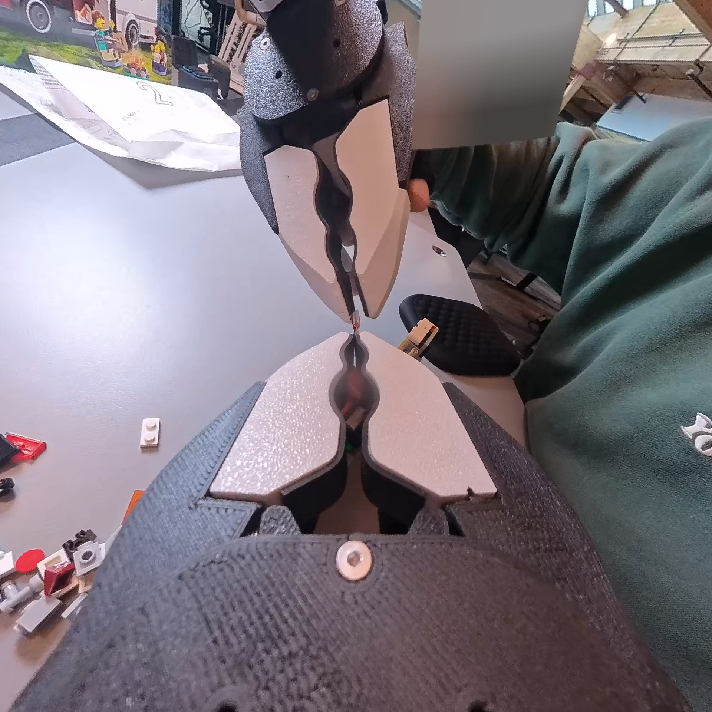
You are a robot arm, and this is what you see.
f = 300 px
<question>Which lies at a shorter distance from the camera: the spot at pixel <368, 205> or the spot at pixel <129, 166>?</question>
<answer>spot at pixel <368, 205></answer>
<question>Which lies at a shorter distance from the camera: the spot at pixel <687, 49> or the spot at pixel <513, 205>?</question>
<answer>spot at pixel <513, 205></answer>
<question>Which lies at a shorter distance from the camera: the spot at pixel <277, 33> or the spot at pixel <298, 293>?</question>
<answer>spot at pixel <277, 33></answer>
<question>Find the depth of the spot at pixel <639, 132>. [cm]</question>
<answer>484.3</answer>
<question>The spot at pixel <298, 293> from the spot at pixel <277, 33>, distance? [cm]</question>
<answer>19.7</answer>
